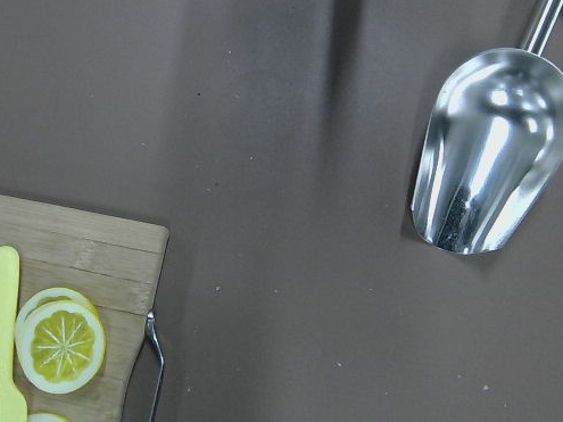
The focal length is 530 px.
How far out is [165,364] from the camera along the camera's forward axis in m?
0.38

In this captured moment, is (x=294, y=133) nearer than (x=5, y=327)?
No

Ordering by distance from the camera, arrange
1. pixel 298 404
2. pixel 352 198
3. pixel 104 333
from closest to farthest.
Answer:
pixel 104 333
pixel 298 404
pixel 352 198

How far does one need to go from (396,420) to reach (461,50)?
288mm

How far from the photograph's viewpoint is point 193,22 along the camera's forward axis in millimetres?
428

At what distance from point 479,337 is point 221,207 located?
0.690ft

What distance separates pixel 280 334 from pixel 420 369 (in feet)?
0.33

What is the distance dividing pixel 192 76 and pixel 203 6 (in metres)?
0.06

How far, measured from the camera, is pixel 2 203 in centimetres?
38.0

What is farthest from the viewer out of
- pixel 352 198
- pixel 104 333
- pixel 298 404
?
pixel 352 198

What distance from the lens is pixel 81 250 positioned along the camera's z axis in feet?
1.23

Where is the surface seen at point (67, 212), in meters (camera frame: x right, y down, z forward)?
(-0.158, 0.001, 0.380)

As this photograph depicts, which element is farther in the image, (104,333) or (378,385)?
(378,385)

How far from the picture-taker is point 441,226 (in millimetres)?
389

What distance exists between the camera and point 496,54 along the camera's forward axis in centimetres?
37.4

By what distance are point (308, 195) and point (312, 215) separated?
0.02m

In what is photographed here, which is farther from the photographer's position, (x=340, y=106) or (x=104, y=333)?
(x=340, y=106)

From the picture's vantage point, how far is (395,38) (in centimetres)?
43.0

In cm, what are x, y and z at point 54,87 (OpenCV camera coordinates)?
(-18.5, -10.1, 41.5)

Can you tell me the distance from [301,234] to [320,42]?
159 mm

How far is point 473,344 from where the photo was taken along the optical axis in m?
0.39

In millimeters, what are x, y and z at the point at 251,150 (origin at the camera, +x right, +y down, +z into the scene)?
(-23, -47, 410)

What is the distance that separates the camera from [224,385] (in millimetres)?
378
